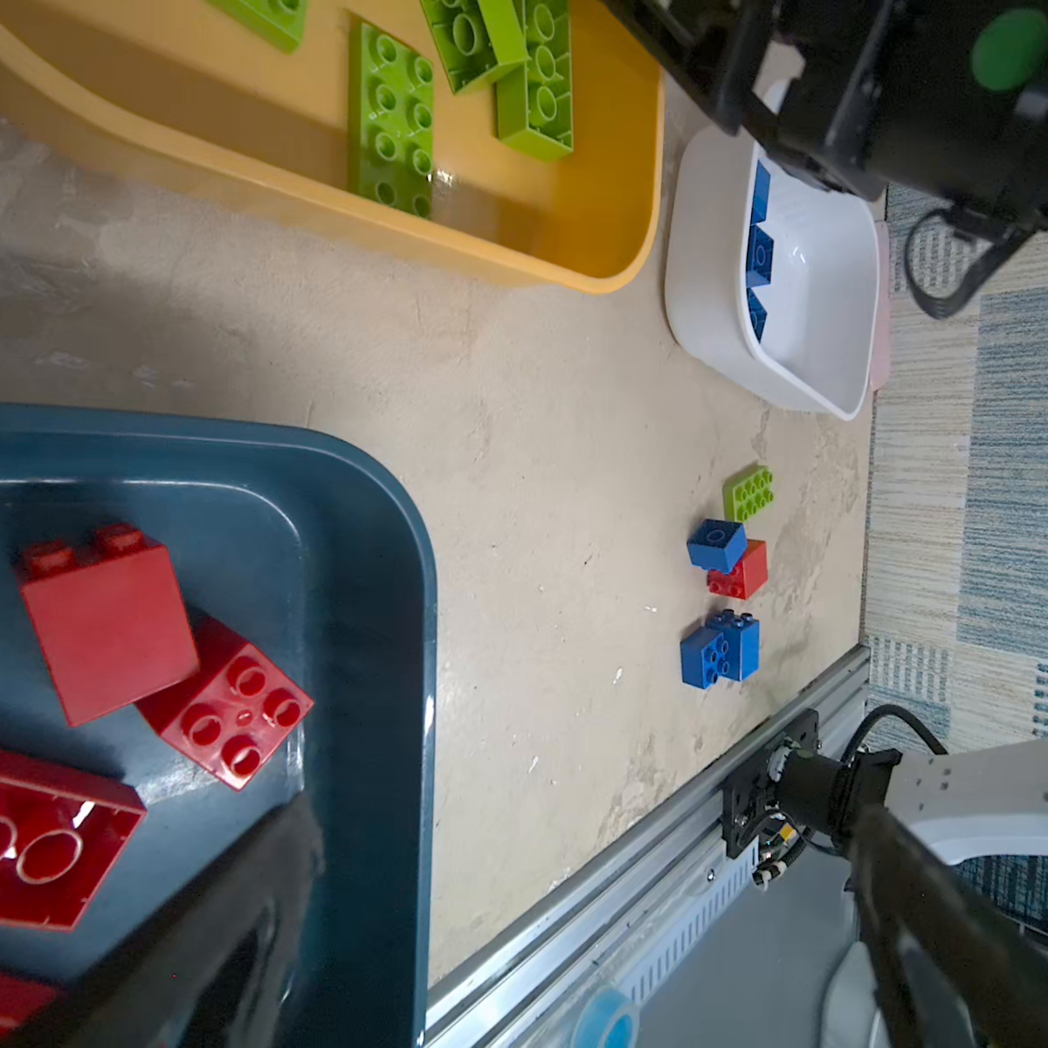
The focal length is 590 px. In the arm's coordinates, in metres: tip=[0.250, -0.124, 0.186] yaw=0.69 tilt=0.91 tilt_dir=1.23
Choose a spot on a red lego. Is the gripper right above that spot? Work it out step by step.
Red lego: at (2, 842)
Going straight down, the gripper lands at: (280, 667)
Error right in the image ≈ -0.063 m
Error up in the image ≈ -0.032 m
Image right, in the arm's axes = (cos(yaw), sin(yaw)) = (cos(0.69), sin(0.69)) = (0.771, 0.637)
Image up, in the arm's axes = (-sin(yaw), cos(yaw)) = (-0.637, 0.771)
Move = error right × image right + error up × image up = -0.063 × (0.771, 0.637) + (-0.032) × (-0.637, 0.771) = (-0.028, -0.065) m
Goal = tip + move = (0.250, -0.124) + (-0.028, -0.065) = (0.222, -0.189) m
Distance to move = √((-0.028)² + (-0.065)²) = 0.071 m
Lined up (within 0.02 m)? 0.071 ≥ 0.02, so no
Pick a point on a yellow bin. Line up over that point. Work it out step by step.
Yellow bin: at (141, 85)
Going straight down, the gripper lands at: (280, 667)
Error right in the image ≈ -0.025 m
Error up in the image ≈ 0.166 m
Image right, in the arm's axes = (cos(yaw), sin(yaw)) = (cos(0.69), sin(0.69)) = (0.771, 0.637)
Image up, in the arm's axes = (-sin(yaw), cos(yaw)) = (-0.637, 0.771)
Move = error right × image right + error up × image up = -0.025 × (0.771, 0.637) + 0.166 × (-0.637, 0.771) = (-0.125, 0.112) m
Goal = tip + move = (0.250, -0.124) + (-0.125, 0.112) = (0.125, -0.012) m
Distance to move = √((-0.125)² + 0.112²) = 0.168 m
Already lined up (within 0.02 m)? 0.168 ≥ 0.02, so no
